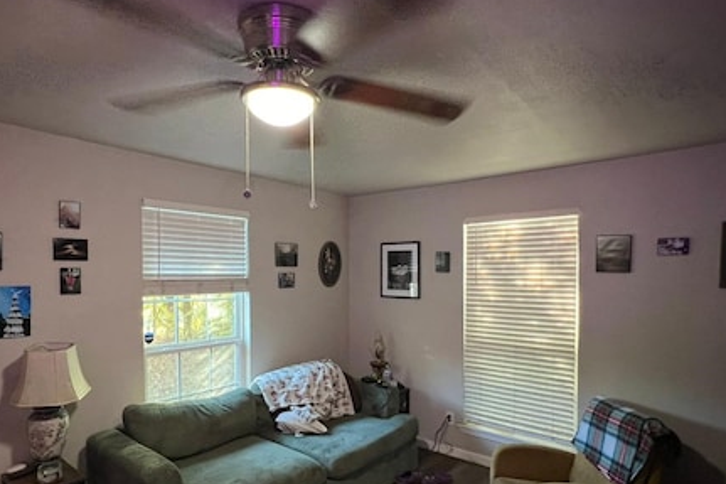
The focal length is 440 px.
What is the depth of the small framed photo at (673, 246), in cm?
291.2
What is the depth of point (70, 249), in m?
2.691
